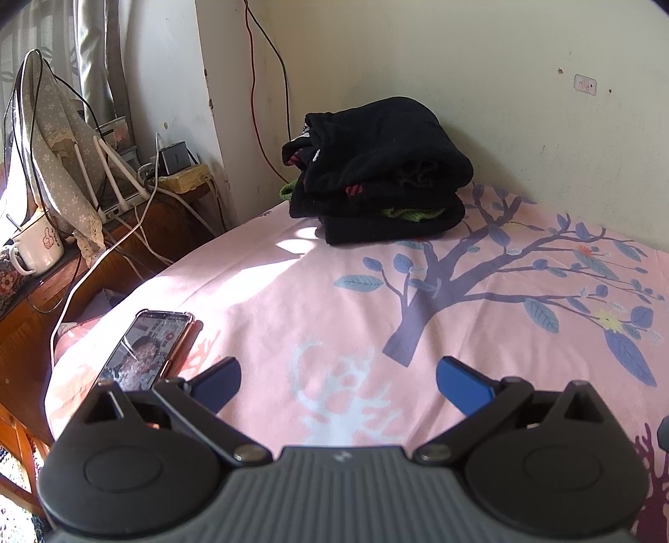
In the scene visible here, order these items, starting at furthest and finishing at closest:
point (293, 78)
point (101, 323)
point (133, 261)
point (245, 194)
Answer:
1. point (245, 194)
2. point (293, 78)
3. point (133, 261)
4. point (101, 323)

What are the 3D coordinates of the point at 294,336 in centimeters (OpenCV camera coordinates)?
(-3.9, 3.9, 24.6)

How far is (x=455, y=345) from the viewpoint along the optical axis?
0.221 m

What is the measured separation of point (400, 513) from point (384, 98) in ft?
1.884

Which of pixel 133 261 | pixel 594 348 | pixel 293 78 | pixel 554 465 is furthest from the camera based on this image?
pixel 293 78

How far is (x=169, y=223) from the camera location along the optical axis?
540mm

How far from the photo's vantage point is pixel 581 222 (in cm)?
35.7

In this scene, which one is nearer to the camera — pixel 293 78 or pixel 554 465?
pixel 554 465

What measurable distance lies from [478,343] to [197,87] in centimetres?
78.9

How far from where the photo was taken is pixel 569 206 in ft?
1.207

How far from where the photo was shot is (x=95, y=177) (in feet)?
1.395

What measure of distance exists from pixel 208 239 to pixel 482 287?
1.744 ft

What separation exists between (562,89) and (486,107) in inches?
4.94

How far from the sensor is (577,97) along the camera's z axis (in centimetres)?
27.1

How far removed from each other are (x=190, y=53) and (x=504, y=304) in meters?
0.826

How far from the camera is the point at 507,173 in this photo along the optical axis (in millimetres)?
408

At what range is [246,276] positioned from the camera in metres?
0.319

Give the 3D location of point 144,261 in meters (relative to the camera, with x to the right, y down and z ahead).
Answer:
(-0.356, -0.046, 0.474)

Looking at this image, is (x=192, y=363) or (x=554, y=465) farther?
(x=192, y=363)

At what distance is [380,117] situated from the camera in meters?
0.442

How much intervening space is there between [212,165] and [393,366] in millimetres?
722

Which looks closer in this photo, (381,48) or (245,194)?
(381,48)

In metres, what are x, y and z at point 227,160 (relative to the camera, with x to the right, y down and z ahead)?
(-0.286, -0.313, 0.684)
